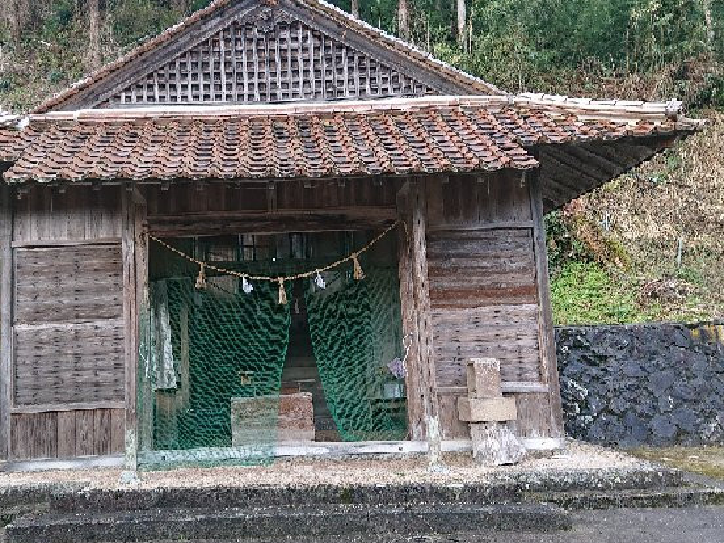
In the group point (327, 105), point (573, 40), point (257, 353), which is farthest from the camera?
point (573, 40)

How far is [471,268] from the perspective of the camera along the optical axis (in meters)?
8.26

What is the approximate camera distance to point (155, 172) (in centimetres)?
668

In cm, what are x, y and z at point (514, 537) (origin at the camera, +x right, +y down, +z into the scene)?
(121, 213, 594)

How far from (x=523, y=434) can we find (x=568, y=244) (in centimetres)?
1091

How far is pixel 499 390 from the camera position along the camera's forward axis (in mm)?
7922

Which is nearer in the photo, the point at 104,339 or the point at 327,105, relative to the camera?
the point at 104,339

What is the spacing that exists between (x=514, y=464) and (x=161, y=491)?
355 cm

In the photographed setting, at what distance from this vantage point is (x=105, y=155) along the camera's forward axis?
23.3 ft

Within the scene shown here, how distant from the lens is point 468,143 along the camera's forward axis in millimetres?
7682

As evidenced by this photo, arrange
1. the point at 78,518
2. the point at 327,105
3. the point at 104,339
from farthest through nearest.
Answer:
1. the point at 327,105
2. the point at 104,339
3. the point at 78,518

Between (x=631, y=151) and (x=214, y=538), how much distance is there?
5.91 m

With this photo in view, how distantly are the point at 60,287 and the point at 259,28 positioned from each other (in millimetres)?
4007

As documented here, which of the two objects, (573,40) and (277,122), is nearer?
(277,122)

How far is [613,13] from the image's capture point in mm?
22403

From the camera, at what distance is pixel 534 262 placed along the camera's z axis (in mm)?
8332

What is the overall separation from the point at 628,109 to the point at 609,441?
20.0 ft

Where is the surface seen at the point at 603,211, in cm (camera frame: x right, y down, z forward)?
(634, -159, 1982)

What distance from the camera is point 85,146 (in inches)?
289

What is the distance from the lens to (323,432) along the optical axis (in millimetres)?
11548

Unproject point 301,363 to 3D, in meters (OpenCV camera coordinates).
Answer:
(-1.05, 1.57, 12.07)

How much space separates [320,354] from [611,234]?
423 inches

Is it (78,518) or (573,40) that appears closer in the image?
(78,518)
